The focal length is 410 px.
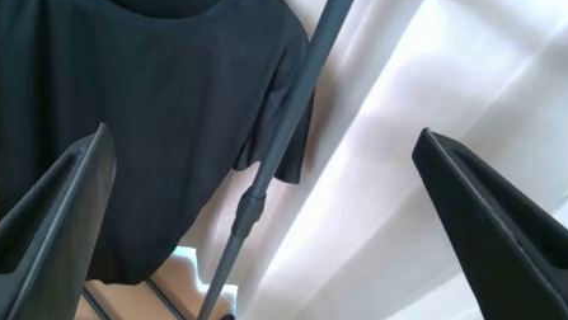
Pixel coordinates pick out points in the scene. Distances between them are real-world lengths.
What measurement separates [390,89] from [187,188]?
429 millimetres

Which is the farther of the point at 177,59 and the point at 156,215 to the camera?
the point at 156,215

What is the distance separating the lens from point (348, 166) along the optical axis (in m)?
0.693

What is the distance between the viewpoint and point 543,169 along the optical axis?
1.629 ft

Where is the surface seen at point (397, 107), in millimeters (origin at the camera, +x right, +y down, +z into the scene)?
(150, -72, 579)

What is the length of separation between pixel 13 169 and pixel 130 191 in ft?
0.683

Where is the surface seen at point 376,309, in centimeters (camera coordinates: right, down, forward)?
(17.4, 28.6, 80.6)

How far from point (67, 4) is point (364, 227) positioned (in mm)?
604

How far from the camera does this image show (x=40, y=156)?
651mm

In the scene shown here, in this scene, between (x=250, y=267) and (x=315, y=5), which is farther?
(x=250, y=267)

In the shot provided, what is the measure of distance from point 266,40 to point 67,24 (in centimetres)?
27.3

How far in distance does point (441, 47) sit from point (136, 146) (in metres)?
0.499

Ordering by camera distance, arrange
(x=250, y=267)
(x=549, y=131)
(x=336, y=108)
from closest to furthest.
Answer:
(x=549, y=131)
(x=336, y=108)
(x=250, y=267)

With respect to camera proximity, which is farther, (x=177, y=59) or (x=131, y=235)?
(x=131, y=235)

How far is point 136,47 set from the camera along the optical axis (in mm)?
563

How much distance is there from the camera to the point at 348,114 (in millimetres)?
629

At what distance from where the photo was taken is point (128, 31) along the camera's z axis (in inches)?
21.34

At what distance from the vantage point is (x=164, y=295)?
121.8cm

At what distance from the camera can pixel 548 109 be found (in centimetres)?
47.0

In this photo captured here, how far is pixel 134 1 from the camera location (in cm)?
53.5

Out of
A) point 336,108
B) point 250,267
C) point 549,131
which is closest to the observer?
point 549,131

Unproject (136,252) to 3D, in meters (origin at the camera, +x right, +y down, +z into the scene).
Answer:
(-0.329, 0.205, 0.878)

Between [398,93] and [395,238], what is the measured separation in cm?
27.8
